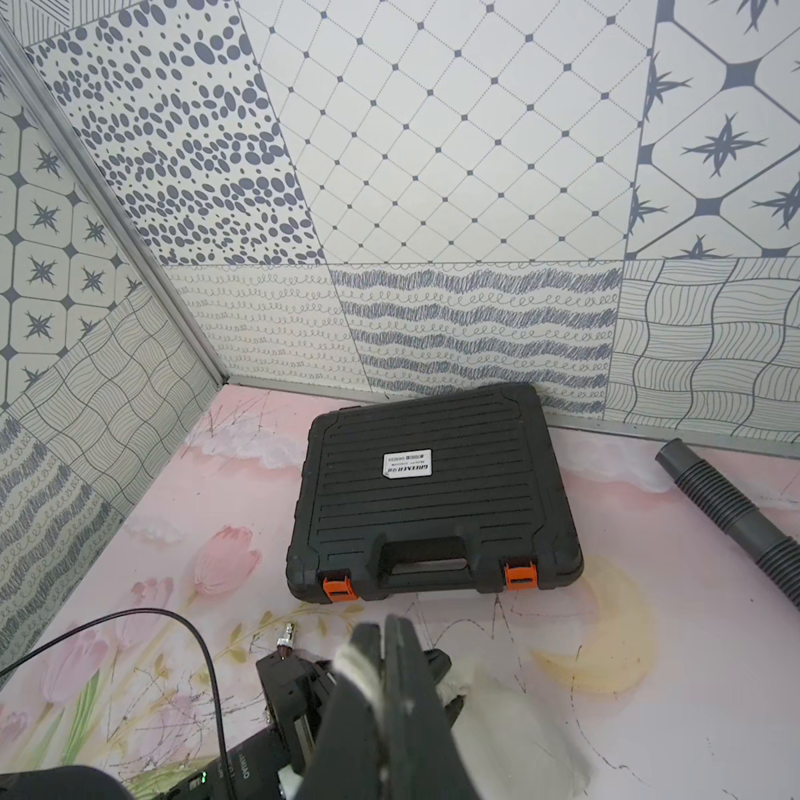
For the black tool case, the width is 358mm.
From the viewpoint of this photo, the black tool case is 559mm away.
